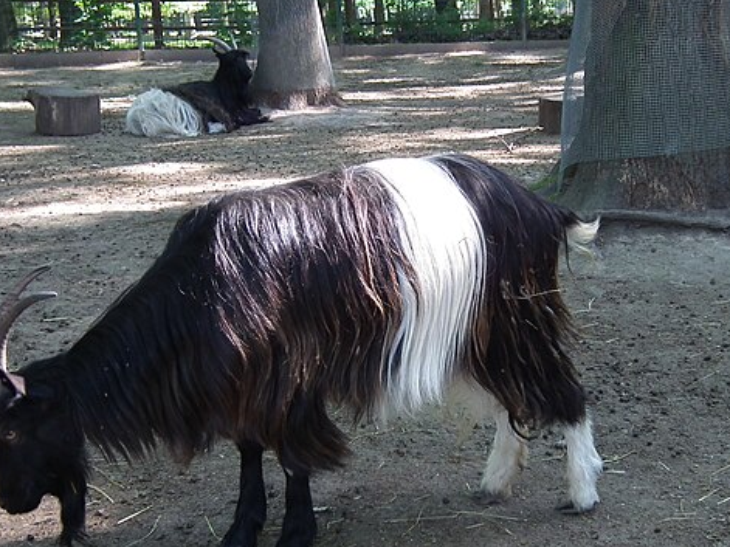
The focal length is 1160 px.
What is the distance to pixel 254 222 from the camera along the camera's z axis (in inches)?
130

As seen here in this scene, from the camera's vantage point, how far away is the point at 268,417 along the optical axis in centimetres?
327

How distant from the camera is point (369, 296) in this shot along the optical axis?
10.8ft

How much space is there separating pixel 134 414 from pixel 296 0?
9031mm

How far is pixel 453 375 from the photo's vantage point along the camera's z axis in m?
3.49

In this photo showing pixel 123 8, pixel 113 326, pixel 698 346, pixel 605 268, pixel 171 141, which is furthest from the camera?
pixel 123 8

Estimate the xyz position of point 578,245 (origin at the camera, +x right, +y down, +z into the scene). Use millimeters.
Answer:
(691, -90, 3729)

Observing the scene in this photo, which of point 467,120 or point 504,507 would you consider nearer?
point 504,507

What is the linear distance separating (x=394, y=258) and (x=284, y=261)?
320 millimetres

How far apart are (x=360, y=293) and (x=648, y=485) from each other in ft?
4.10

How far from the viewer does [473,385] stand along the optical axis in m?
3.57

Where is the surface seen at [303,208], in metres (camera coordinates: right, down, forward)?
(-0.18, -0.19, 3.38)

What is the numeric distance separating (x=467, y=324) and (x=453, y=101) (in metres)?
9.17

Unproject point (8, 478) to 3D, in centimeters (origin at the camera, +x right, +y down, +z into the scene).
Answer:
(-97, 56, 319)

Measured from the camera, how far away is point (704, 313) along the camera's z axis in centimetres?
522

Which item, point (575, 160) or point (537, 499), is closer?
point (537, 499)

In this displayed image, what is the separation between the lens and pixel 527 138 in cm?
941

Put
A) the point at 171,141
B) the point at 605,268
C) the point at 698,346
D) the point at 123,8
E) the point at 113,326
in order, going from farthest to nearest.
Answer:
the point at 123,8
the point at 171,141
the point at 605,268
the point at 698,346
the point at 113,326

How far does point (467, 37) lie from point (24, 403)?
16.6m

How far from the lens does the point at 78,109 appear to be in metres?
10.7

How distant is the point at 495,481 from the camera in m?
3.77

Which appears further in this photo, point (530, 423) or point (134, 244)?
point (134, 244)

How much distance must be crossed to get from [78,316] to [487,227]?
273 cm
